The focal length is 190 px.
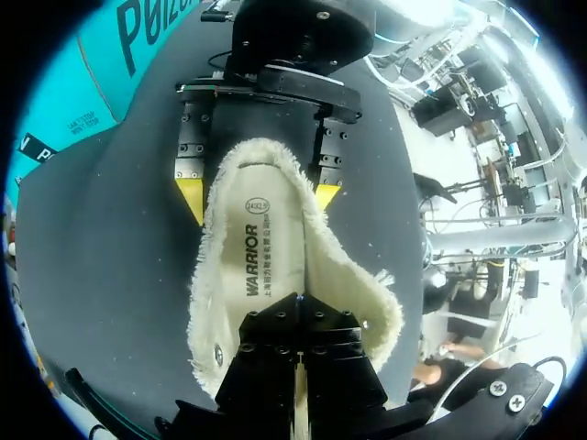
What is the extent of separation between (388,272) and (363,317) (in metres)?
0.145

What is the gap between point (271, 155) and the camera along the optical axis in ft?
0.419

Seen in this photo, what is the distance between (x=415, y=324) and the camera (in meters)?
0.228

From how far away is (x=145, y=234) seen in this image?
12.4 cm

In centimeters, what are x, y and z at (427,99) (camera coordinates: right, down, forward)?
(126.9, -124.9, 128.2)

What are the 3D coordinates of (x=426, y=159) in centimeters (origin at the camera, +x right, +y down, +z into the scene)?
(126.3, -66.3, 152.9)

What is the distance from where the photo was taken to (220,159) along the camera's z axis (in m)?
0.155

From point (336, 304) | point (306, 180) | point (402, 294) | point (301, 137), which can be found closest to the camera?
point (336, 304)

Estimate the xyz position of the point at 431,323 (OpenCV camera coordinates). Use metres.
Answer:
(1.210, 0.887, 1.300)

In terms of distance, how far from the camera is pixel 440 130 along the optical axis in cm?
148.2

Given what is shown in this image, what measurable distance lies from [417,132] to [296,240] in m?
2.087

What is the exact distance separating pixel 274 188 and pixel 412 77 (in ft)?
6.144

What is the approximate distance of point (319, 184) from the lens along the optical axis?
0.139 metres

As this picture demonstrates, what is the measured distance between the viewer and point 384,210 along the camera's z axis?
21.9cm

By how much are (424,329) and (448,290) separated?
758 mm

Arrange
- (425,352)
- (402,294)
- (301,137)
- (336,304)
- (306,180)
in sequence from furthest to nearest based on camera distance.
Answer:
1. (425,352)
2. (402,294)
3. (301,137)
4. (306,180)
5. (336,304)

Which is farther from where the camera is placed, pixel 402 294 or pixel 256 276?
pixel 402 294

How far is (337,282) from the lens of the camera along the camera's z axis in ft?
0.339

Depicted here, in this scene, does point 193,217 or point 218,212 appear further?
point 193,217

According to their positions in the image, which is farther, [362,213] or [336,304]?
[362,213]

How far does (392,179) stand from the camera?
0.761ft

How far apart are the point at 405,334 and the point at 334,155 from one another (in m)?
0.260
